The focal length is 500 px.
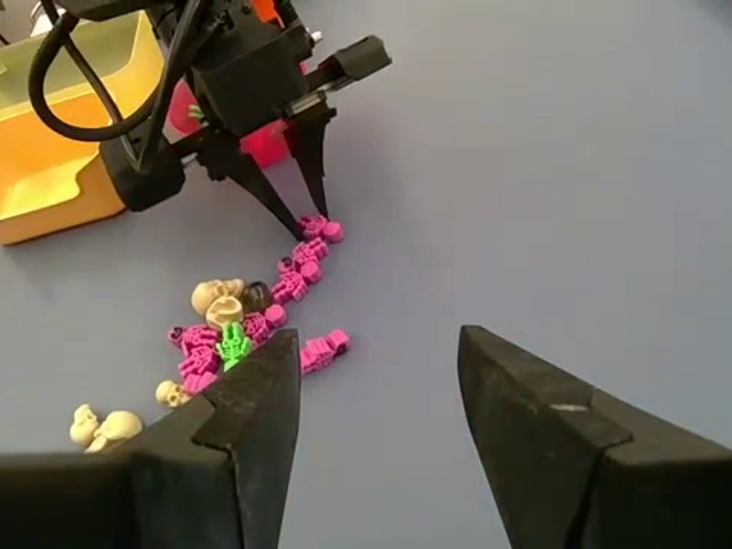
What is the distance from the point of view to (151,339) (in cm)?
31.6

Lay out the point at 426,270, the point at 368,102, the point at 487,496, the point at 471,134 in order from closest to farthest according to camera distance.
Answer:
1. the point at 487,496
2. the point at 426,270
3. the point at 471,134
4. the point at 368,102

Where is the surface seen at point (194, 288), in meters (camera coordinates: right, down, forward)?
(-0.119, 0.010, 0.334)

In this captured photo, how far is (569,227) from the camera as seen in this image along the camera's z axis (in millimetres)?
305

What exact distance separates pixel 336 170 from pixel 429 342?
16.0 centimetres

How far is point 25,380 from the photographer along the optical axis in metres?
0.317

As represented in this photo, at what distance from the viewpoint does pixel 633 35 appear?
0.394 meters

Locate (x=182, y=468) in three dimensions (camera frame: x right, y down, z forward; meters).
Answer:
(-0.018, 0.019, 0.047)

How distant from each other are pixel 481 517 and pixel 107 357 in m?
0.246

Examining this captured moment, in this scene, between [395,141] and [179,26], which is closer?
[179,26]

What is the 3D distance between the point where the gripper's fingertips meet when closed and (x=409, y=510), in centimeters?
15.5

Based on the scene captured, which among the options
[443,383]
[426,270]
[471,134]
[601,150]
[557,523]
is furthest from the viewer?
[471,134]

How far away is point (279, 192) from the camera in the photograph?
0.371m

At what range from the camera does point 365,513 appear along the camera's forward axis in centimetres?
23.6

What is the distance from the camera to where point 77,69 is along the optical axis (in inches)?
19.79

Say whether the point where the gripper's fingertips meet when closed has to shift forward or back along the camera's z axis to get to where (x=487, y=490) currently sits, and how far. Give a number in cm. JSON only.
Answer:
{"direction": "forward", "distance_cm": 12.3}

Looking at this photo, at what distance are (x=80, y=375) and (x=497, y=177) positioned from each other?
307mm

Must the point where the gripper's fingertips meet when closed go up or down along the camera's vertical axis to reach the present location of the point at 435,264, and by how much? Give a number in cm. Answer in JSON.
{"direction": "up", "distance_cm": 2.4}

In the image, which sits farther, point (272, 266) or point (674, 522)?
point (272, 266)

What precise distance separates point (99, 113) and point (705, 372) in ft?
1.526

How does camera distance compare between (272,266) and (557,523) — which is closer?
(557,523)

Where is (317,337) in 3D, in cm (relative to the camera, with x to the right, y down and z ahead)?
(-2.9, 3.8, 29.5)

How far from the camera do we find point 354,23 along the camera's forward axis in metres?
0.489

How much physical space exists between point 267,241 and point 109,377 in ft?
0.449

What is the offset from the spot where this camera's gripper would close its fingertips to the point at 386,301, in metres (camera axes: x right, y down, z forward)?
(0.010, -0.002, 0.191)

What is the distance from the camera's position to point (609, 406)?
71mm

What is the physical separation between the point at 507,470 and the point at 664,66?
1.266ft
